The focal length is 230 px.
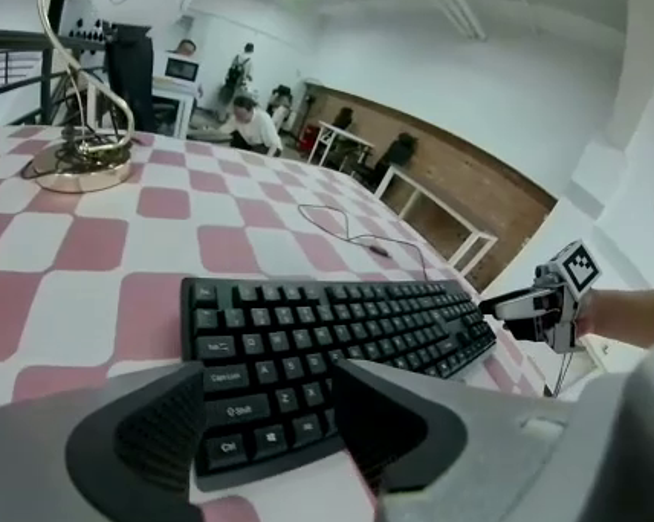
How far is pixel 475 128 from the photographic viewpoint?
2.546 m

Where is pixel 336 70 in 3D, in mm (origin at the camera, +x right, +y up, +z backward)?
(392, 4032, -4125)

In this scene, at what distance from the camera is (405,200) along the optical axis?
11.577 ft

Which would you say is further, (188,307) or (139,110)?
(139,110)

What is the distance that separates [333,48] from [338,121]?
7.306ft

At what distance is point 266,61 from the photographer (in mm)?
4412

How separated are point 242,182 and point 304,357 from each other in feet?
1.193

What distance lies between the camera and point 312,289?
0.215 m

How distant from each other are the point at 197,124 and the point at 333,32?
383.7 centimetres

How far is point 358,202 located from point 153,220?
0.519 metres

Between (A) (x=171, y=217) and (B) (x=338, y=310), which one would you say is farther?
(A) (x=171, y=217)

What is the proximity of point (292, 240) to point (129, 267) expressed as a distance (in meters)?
0.217

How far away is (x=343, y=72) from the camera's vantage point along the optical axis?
3.997 m

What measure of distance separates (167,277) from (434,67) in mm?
4197

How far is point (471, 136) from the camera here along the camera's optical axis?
2.614 metres

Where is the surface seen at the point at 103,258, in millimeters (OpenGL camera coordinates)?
(-208, -1, -156)

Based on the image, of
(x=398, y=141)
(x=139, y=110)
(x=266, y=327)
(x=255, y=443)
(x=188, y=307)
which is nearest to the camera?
(x=255, y=443)

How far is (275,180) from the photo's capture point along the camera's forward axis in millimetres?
490

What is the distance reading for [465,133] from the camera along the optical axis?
2657 millimetres

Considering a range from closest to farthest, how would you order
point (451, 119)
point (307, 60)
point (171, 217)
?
1. point (171, 217)
2. point (451, 119)
3. point (307, 60)

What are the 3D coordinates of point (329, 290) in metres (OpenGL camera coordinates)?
(0.003, -0.029, -0.230)

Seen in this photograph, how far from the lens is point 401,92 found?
320.5cm

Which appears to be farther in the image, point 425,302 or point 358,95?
point 358,95
